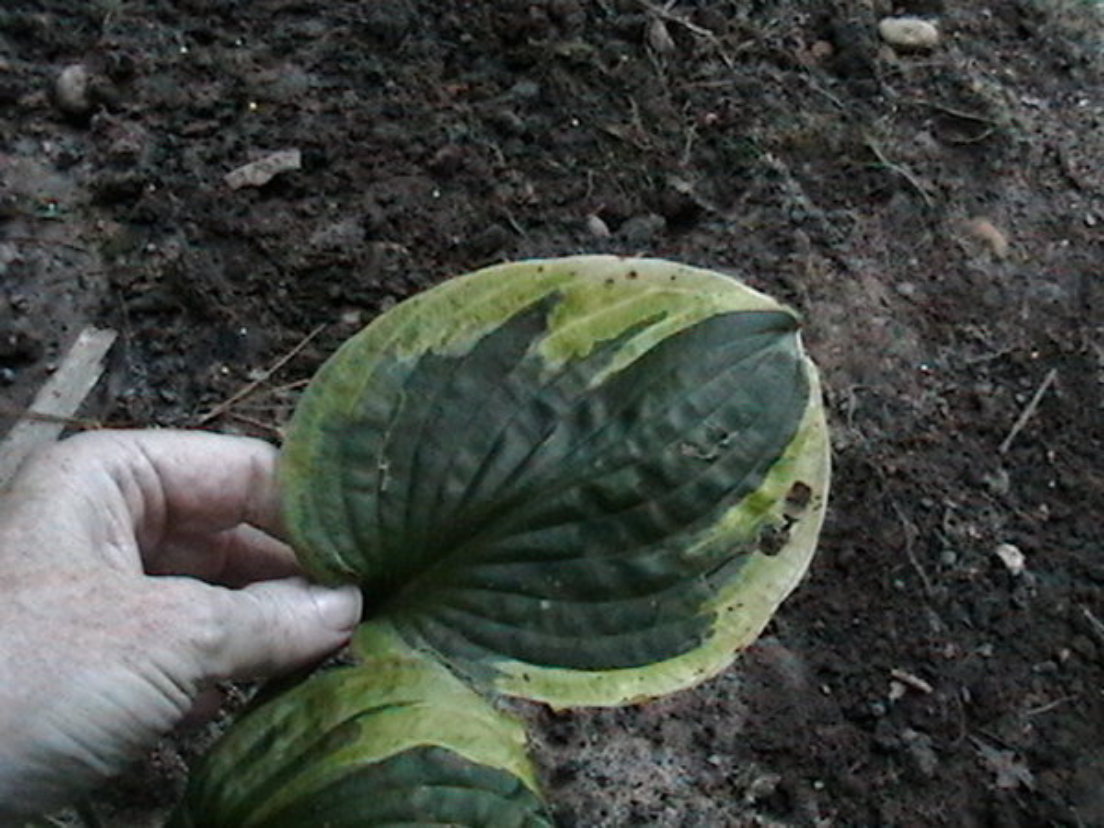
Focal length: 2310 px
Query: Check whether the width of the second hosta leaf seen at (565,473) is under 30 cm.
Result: yes
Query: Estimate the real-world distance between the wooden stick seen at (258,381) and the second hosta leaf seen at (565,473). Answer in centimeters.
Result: about 22.7 cm
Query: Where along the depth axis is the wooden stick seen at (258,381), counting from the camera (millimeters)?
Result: about 835 mm
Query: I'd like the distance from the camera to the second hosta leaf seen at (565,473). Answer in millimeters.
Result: about 638 mm
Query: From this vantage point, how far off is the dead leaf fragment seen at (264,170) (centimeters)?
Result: about 88.9 cm
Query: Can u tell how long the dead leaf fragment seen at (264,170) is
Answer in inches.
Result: about 1.2 in
